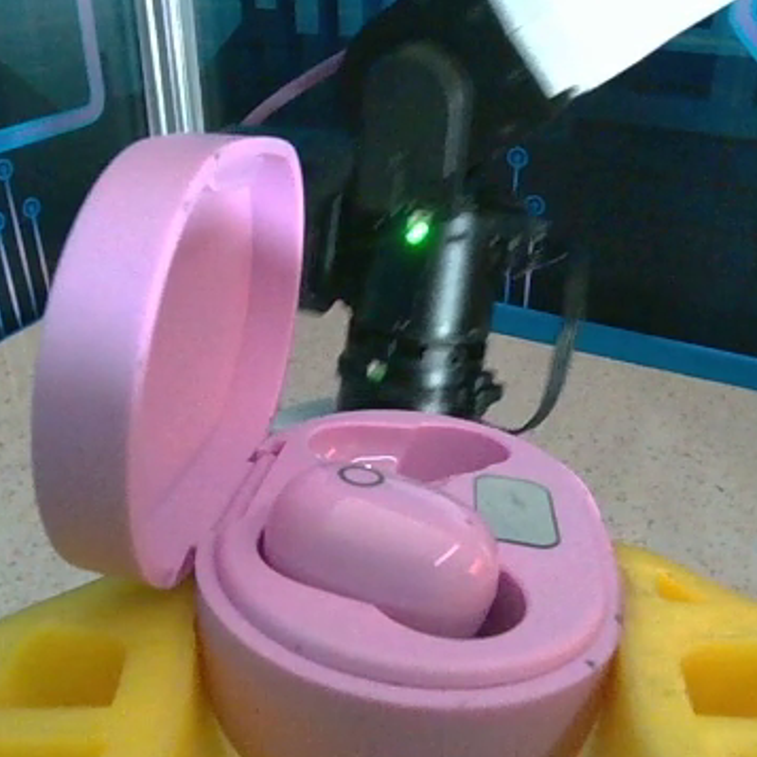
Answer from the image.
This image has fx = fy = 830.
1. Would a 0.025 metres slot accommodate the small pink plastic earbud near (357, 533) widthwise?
Yes
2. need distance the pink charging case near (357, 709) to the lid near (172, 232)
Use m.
Approximately 0.037 metres
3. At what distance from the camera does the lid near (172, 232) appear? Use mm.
Approximately 59 millimetres
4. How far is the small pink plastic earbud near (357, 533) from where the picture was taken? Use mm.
Approximately 67 millimetres
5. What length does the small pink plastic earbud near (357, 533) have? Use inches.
Approximately 0.8 inches
